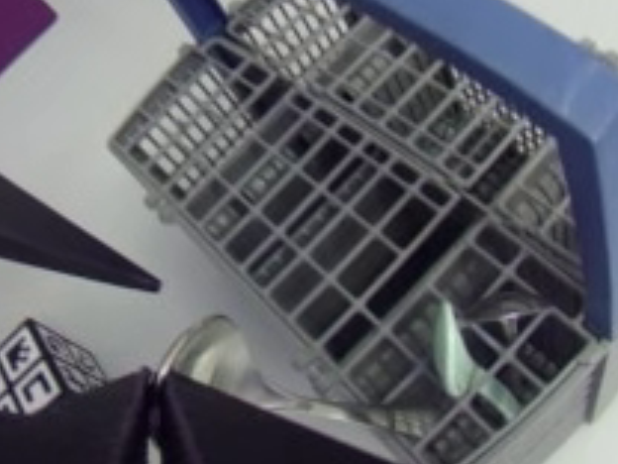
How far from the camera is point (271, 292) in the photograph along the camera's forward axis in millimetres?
229

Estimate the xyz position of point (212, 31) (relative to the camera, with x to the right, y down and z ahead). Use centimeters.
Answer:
(-4.2, -9.2, 29.9)

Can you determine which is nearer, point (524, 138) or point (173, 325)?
point (524, 138)

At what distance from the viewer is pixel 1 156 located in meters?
0.534

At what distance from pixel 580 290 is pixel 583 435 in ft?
0.411

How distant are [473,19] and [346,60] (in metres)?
0.144

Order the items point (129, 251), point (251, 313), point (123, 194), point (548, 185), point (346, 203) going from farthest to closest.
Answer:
point (123, 194)
point (129, 251)
point (251, 313)
point (346, 203)
point (548, 185)

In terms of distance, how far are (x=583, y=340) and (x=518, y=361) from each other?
20 mm

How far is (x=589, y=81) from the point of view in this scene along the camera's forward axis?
0.118 metres

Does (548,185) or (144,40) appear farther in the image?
(144,40)

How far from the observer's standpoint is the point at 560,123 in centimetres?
11.8

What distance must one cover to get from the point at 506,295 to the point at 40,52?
1.776 ft

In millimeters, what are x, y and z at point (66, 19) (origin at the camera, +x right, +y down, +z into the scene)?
(-229, -208, 601)

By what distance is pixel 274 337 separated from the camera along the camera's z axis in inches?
14.02

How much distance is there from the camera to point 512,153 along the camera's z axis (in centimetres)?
22.3

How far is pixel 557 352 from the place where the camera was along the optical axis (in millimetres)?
186

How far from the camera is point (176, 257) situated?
1.338 ft

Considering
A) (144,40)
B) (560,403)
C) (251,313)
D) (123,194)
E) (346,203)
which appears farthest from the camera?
(144,40)

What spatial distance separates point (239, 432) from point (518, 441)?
137 mm

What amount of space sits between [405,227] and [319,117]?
0.062 metres

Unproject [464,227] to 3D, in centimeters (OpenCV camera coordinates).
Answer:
(5.1, -0.1, 21.5)

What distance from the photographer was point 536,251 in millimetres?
199

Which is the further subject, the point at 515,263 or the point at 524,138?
the point at 524,138
